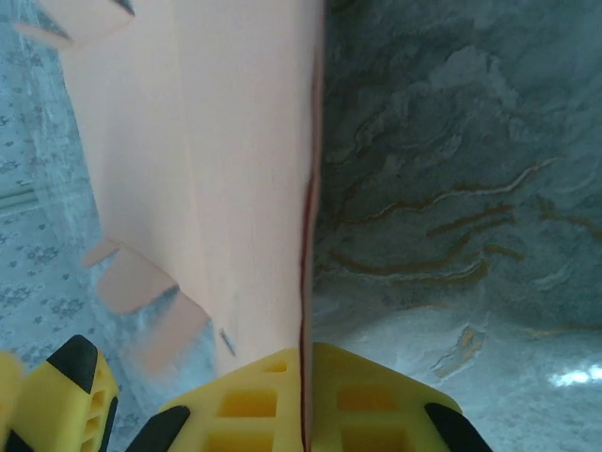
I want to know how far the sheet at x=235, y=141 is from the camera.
I'd say 14.4 cm.

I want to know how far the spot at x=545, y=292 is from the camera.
I'd say 8.0 cm.

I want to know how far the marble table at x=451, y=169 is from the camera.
I'd say 8.6 cm.

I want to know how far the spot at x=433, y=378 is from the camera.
I'd say 11.2 cm.

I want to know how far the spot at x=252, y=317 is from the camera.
I'd say 18.3 cm.

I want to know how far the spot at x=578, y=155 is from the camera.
I'd say 6.7 cm.

